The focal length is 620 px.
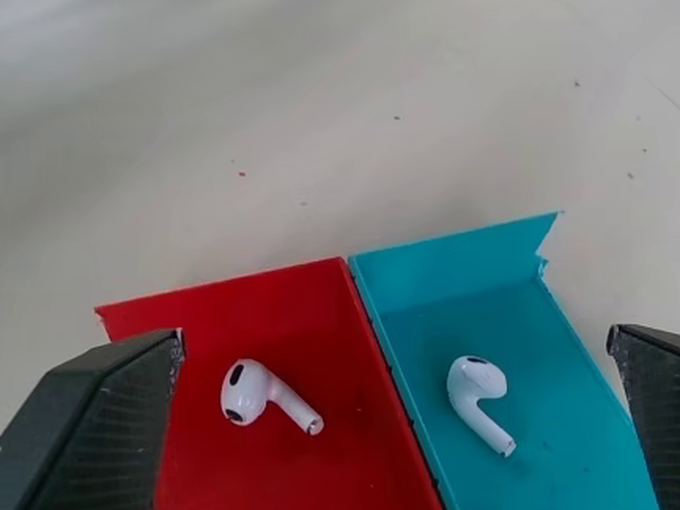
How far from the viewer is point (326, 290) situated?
19.8 centimetres

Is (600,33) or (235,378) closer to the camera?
(235,378)

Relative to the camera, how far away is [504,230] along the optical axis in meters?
0.210

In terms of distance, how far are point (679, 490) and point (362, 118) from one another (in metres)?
0.249

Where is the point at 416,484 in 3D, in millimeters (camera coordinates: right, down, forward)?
(19, 57, 151)

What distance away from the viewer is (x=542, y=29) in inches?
14.58

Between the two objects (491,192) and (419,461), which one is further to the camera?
(491,192)

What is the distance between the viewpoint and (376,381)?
0.564ft

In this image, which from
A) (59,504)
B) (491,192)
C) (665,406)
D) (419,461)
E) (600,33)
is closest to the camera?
(59,504)

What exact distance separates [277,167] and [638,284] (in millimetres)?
158

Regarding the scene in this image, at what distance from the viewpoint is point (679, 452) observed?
7.9 cm

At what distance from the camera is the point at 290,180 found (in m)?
0.275

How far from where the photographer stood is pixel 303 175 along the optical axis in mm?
277

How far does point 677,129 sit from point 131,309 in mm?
271

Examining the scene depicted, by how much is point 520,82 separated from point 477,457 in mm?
219

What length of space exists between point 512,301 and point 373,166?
95 millimetres

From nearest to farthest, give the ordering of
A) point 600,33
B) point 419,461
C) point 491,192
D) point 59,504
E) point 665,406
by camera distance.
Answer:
point 59,504, point 665,406, point 419,461, point 491,192, point 600,33

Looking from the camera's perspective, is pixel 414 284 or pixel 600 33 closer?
pixel 414 284

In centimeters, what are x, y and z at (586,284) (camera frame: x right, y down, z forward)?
(9.5, 1.1, 23.5)

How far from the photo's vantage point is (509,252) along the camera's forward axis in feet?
0.715

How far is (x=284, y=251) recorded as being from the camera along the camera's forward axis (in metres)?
0.246

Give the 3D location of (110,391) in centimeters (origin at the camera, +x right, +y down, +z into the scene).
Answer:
(-2.7, 1.6, 7.5)

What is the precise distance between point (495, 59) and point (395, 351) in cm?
20.9
